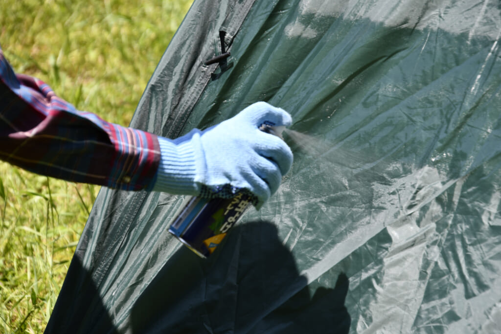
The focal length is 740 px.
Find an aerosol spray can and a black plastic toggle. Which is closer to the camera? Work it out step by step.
Aerosol spray can: pixel (212, 216), depth ≈ 90.7 cm
Black plastic toggle: pixel (220, 59), depth ≈ 103.1 cm
Comparison: 90.7 < 103.1
Closer: aerosol spray can
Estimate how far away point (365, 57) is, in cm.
97.1
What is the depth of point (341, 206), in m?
0.973
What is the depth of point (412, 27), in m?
0.946
